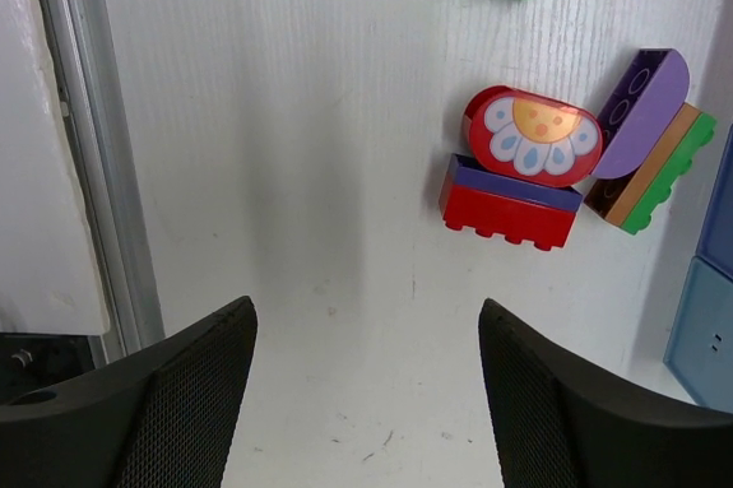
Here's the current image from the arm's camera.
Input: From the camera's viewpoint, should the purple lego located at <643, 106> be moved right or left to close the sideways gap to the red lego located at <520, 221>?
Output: left
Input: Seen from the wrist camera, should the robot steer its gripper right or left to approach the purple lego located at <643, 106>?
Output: right
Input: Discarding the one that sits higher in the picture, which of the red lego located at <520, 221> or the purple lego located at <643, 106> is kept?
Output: the red lego
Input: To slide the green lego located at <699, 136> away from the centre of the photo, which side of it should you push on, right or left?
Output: left
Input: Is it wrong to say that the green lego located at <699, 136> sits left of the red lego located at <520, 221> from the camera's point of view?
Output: yes
